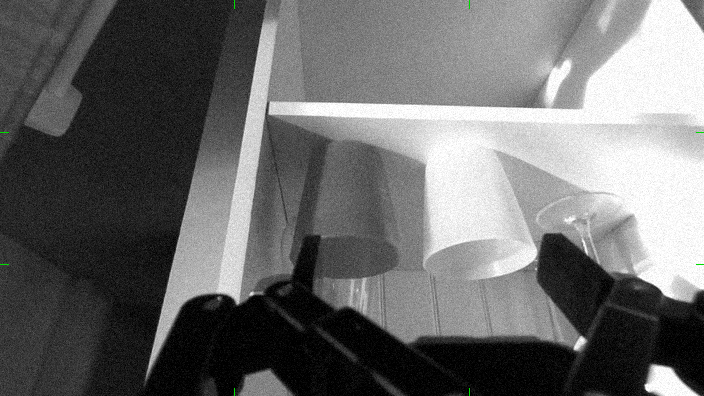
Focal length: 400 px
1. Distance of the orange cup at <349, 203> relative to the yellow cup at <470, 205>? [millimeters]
Looks like 81 mm.
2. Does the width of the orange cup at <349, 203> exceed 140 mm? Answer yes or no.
No
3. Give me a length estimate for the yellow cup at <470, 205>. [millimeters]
I'd put the yellow cup at <470, 205> at 99 mm.
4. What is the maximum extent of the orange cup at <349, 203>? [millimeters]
Around 100 mm long.
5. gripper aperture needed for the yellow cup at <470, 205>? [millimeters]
Best guess: 67 mm.
